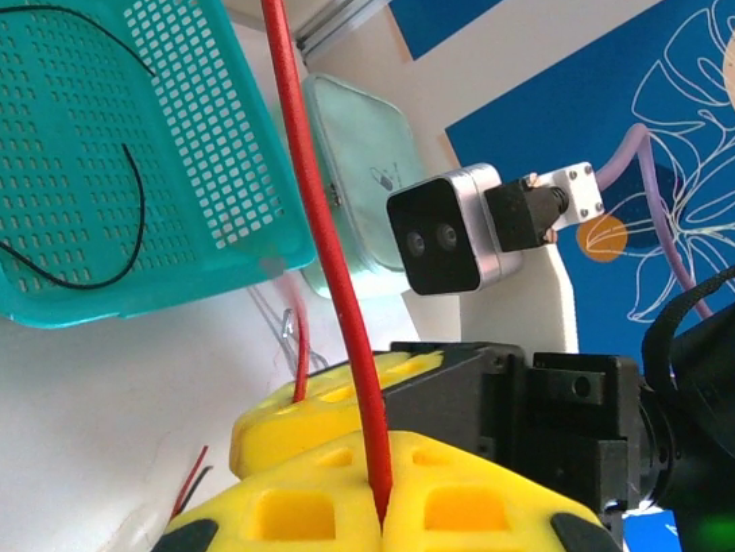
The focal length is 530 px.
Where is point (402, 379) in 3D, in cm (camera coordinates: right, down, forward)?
(1.0, 2.9, 14.9)

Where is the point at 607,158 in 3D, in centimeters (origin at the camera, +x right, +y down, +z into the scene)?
(30.0, -14.7, 65.2)

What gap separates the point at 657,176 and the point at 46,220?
636 mm

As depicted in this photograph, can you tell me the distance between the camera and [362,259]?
1.797ft

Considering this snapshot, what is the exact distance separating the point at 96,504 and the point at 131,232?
20.5 centimetres

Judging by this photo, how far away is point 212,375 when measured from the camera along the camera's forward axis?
17.83 inches

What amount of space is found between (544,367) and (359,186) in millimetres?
439

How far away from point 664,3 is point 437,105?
0.982ft

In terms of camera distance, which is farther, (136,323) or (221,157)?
(221,157)

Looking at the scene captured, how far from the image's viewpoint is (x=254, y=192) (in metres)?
0.471

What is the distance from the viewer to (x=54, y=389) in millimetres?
354

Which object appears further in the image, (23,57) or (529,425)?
(23,57)

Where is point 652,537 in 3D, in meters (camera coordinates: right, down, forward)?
(0.366, 0.336, 0.678)

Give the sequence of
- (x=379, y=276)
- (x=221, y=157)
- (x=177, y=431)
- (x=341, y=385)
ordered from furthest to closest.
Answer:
(x=379, y=276), (x=221, y=157), (x=177, y=431), (x=341, y=385)

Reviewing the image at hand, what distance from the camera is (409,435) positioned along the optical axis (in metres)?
0.089

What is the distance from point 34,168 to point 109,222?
2.54 inches

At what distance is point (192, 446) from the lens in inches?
16.36

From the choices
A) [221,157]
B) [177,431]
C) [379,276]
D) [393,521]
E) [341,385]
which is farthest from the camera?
[379,276]

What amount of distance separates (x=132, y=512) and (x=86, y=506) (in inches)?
1.24

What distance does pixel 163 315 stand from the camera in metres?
0.438

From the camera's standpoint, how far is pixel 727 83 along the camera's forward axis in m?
0.577

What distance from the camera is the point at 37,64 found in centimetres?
42.6
